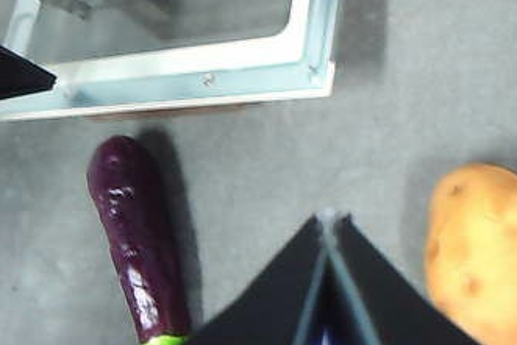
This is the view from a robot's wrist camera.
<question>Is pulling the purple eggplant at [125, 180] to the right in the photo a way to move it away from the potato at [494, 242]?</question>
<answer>No.</answer>
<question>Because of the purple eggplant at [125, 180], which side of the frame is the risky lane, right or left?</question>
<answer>Left.</answer>
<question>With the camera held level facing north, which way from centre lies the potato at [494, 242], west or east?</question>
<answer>East.</answer>
